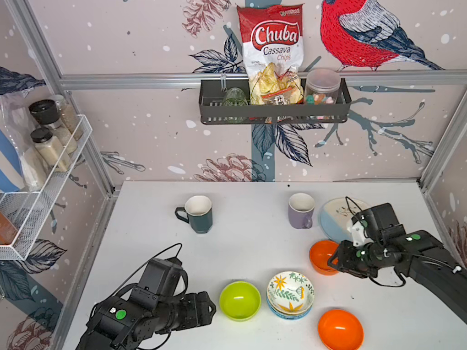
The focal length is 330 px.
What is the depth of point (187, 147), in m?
1.166
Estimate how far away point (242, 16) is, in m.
0.780
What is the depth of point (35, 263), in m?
0.881
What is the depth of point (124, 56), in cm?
91.3
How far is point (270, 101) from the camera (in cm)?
85.6
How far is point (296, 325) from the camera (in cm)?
89.2
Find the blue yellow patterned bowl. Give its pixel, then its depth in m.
(286, 316), 0.842 m
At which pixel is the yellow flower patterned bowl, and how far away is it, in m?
(289, 293), 0.901 m
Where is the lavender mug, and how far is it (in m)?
(301, 205), 1.107 m
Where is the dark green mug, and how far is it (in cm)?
(198, 209), 106.8 cm
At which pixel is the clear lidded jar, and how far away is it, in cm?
(322, 85), 82.9 cm
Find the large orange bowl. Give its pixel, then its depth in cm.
(340, 331), 86.5 cm
